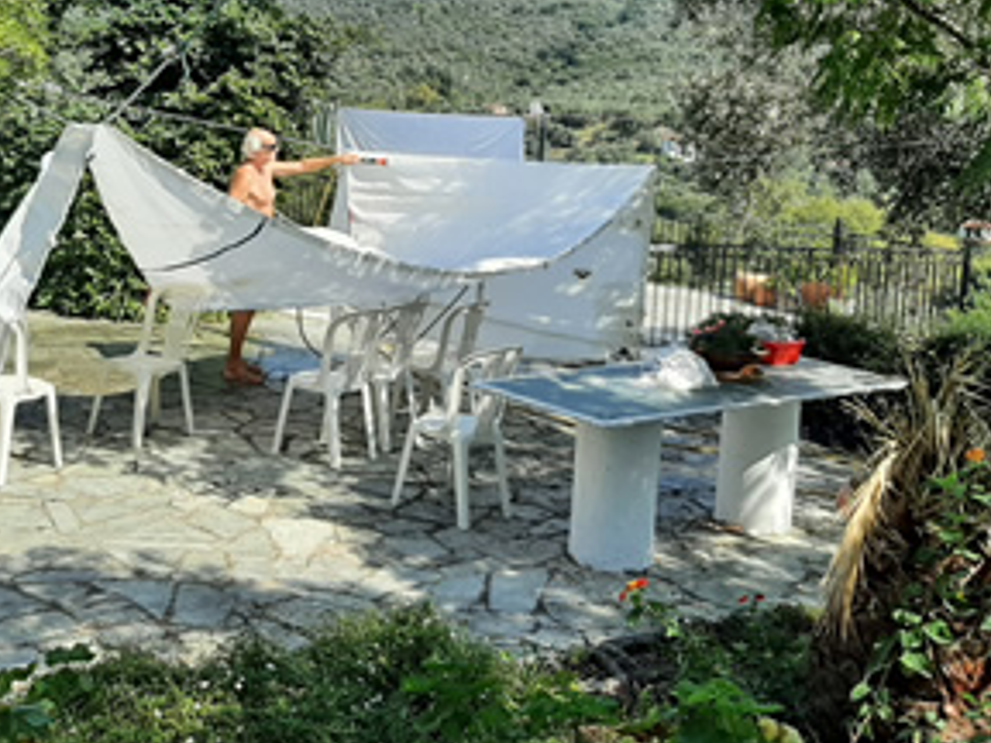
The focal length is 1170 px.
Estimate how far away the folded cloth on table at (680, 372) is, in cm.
453.9
